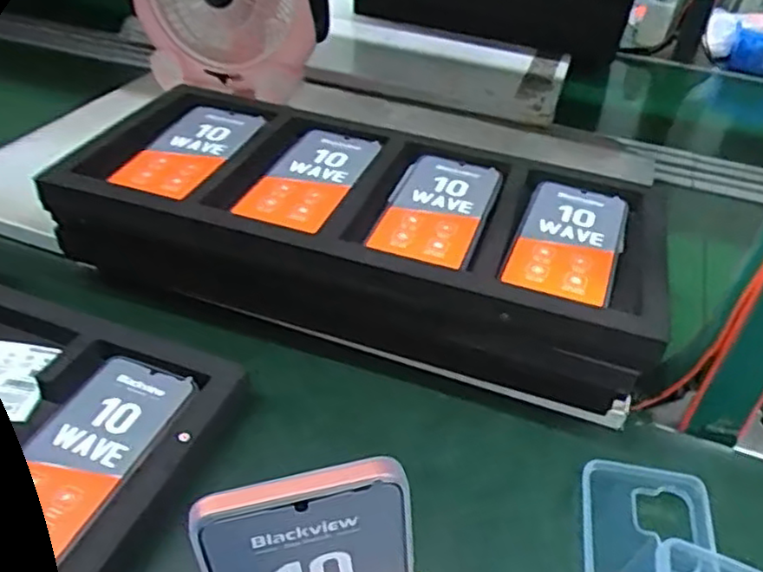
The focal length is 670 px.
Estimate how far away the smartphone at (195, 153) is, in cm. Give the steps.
Opposite edges: (106, 179), (265, 120)
Actual size across the view ≈ 15.3 cm
Size in pixels = √((265 - 106)² + (179 - 120)²) = 170 px
Distance from the camera = focal length × actual size / size in pixels = 670 × 15.3 / 170 = 60.3 cm
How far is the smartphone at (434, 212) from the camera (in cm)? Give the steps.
Opposite edges: (458, 161), (411, 259)
Actual size across the view ≈ 9.1 cm
Size in pixels = √((458 - 411)² + (259 - 161)²) = 109 px
Distance from the camera = focal length × actual size / size in pixels = 670 × 9.1 / 109 = 55.9 cm
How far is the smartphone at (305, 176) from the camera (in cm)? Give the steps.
Opposite edges: (230, 211), (380, 146)
Actual size across the view ≈ 14.3 cm
Size in pixels = √((380 - 230)² + (211 - 146)²) = 163 px
Distance from the camera = focal length × actual size / size in pixels = 670 × 14.3 / 163 = 58.8 cm
